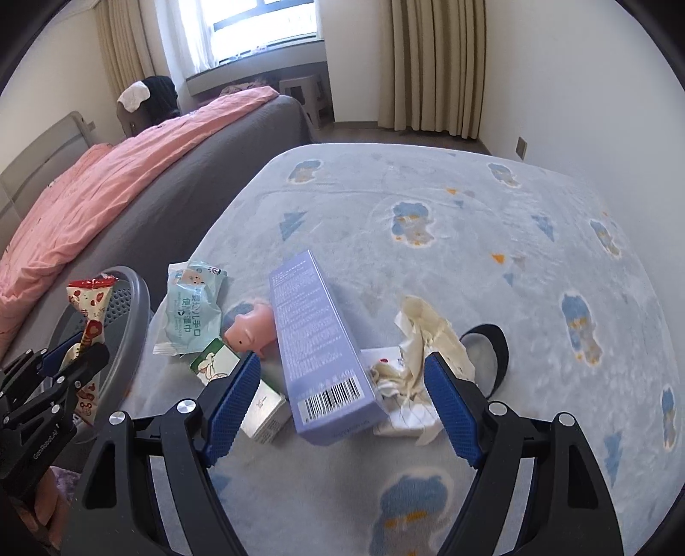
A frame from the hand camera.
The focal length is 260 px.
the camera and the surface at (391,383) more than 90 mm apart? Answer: yes
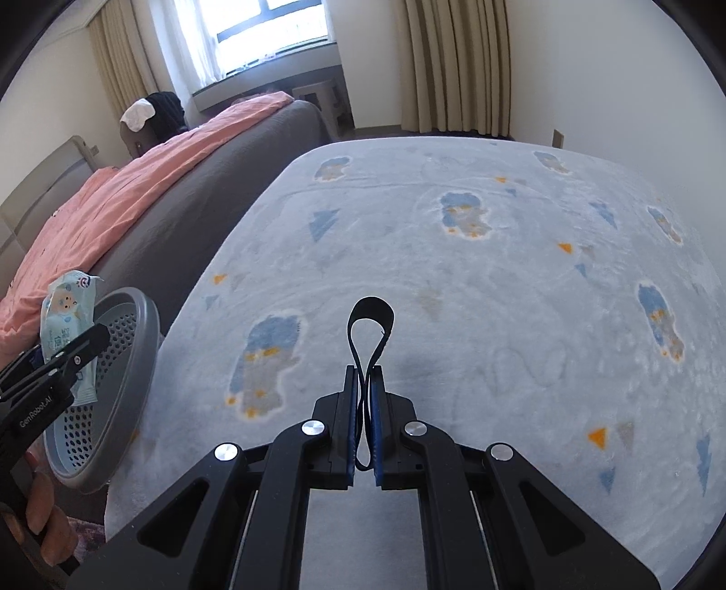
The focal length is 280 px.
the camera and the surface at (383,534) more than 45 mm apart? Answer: yes
